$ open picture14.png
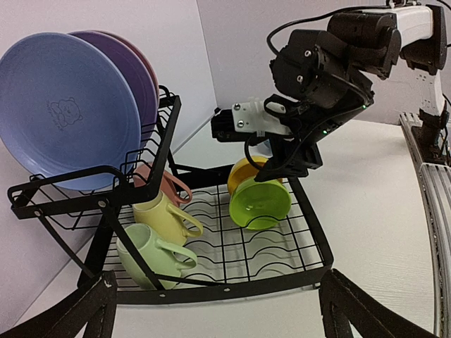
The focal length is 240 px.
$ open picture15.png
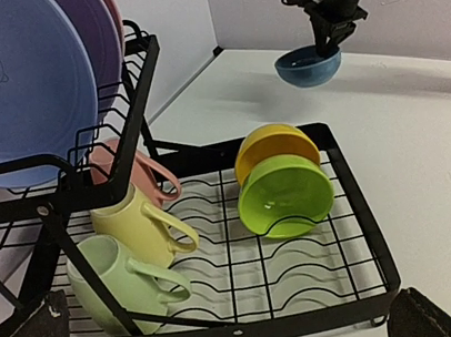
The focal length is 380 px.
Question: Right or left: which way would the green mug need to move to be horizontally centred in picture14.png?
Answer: Right

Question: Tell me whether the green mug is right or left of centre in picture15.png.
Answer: Left

